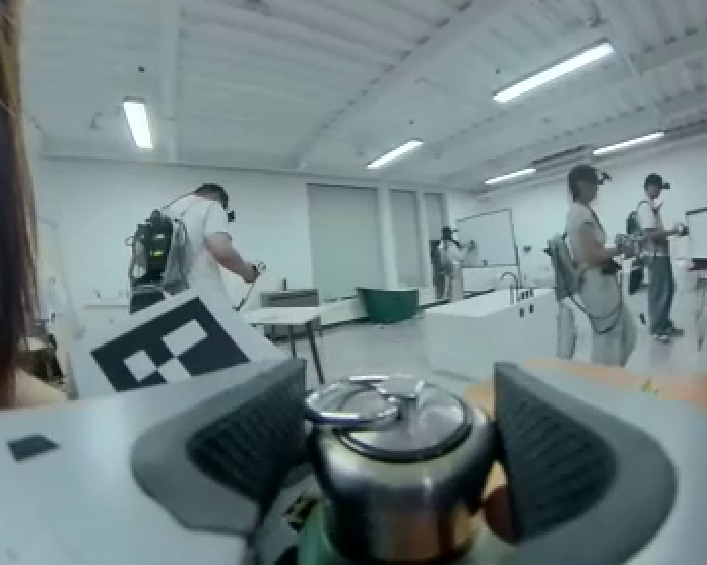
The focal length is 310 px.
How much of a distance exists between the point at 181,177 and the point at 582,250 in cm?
447.9

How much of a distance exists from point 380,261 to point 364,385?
4.936 meters

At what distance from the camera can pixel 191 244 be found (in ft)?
4.704

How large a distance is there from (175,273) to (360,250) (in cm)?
354.8

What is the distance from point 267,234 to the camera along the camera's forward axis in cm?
427.9

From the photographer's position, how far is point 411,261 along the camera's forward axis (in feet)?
16.647

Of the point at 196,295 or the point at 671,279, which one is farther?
the point at 671,279

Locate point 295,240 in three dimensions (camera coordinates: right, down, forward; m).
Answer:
(-0.842, -0.582, 4.429)

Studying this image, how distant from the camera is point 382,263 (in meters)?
4.997

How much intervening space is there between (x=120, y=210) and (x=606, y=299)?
4902mm

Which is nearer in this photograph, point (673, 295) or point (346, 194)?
point (673, 295)

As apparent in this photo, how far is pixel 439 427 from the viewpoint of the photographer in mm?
79

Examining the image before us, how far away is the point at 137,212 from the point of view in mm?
3584

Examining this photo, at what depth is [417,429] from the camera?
0.079 metres

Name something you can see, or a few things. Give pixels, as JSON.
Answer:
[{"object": "steel lid", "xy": [391, 450]}]

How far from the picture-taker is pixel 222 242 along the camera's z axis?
144.1 centimetres

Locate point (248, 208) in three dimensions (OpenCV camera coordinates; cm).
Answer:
(-147.7, -98.6, 415.1)

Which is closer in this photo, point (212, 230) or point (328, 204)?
point (212, 230)
